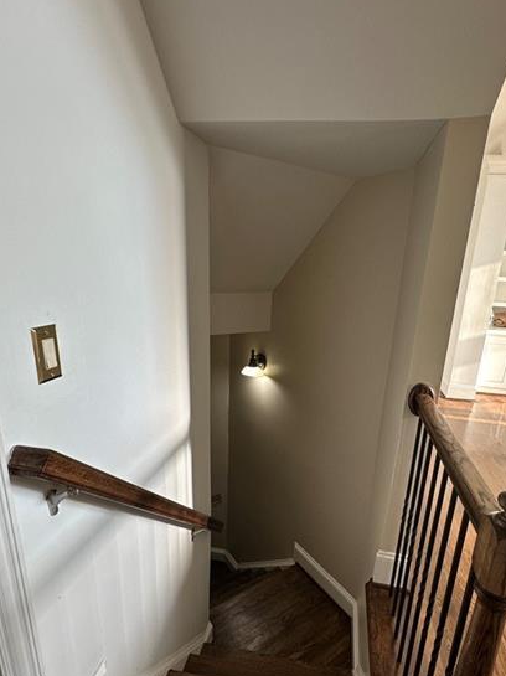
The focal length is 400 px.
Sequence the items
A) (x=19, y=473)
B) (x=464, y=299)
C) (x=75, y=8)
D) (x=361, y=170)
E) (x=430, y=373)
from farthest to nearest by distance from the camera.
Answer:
(x=464, y=299) > (x=361, y=170) > (x=430, y=373) > (x=75, y=8) > (x=19, y=473)

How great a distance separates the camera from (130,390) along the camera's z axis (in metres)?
1.32

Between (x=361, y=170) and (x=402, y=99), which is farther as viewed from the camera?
(x=361, y=170)

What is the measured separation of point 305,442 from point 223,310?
1.19 metres

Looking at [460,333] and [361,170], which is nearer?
[361,170]

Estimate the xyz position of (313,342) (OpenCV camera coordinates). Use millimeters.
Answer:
(430, 50, 2825)

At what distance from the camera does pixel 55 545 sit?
937 millimetres

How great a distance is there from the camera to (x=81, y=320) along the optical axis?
1.04 m

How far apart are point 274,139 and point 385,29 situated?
1.80ft

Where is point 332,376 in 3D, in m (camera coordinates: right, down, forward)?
(0.52, 0.26, 2.55)

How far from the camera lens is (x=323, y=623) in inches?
90.3

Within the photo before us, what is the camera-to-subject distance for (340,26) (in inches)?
50.1

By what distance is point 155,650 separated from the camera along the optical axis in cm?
155

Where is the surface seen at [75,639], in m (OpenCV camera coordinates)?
(-0.47, 0.80, 1.01)

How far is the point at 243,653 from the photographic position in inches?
80.2

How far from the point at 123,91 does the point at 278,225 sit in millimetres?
1424

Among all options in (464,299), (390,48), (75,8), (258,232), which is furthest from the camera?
(464,299)

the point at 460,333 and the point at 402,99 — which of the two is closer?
the point at 402,99

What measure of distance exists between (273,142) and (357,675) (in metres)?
2.45

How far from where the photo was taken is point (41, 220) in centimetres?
90

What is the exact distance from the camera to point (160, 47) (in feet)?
4.59

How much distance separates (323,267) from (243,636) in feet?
7.94

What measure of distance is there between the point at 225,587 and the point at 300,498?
1447mm
